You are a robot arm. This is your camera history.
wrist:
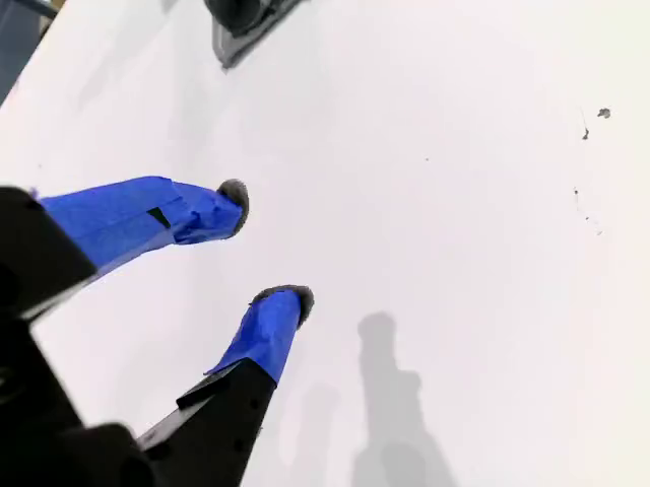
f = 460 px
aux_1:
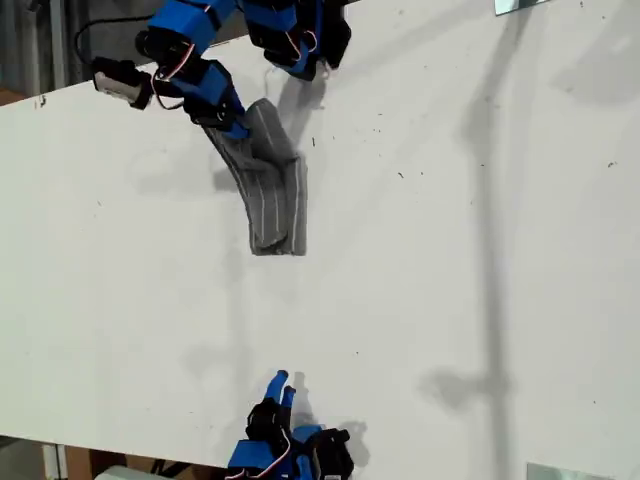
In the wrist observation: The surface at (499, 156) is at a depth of 18 cm.
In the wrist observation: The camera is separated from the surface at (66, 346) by 42 cm.
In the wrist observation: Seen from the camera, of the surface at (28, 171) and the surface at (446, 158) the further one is the surface at (28, 171).
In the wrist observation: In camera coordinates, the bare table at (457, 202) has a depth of 19 cm.
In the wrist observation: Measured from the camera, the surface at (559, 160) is 17 cm away.
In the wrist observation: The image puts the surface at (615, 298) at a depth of 15 cm.
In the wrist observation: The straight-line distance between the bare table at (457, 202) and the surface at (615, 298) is 7 cm.
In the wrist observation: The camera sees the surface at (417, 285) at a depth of 19 cm.
